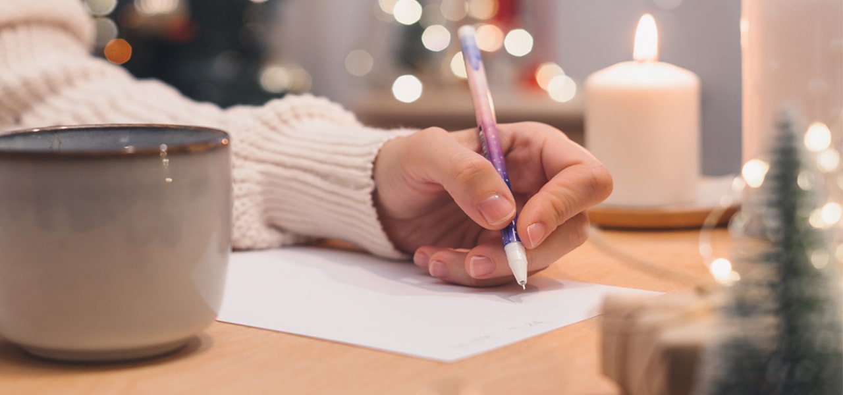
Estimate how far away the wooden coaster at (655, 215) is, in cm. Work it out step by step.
Opposite edges: (590, 221), (740, 196)
Physical size ≈ 12.9 cm
Size in pixels = sqrt((740 - 590)^2 + (221 - 196)^2) = 152 px
Focal length ≈ 840 px
Depth = focal length * physical size / size in pixels = 840 * 12.9 / 152 = 71.3 cm
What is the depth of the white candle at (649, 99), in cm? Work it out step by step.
Opposite edges: (643, 15), (641, 207)
Physical size ≈ 17.1 cm
Size in pixels = sqrt((643 - 641)^2 + (207 - 15)^2) = 192 px
Depth = focal length * physical size / size in pixels = 840 * 17.1 / 192 = 74.8 cm
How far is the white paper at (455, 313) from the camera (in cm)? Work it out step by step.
Opposite edges: (227, 266), (594, 316)
Physical size ≈ 20.7 cm
Size in pixels = sqrt((594 - 227)^2 + (316 - 266)^2) = 370 px
Depth = focal length * physical size / size in pixels = 840 * 20.7 / 370 = 47.0 cm
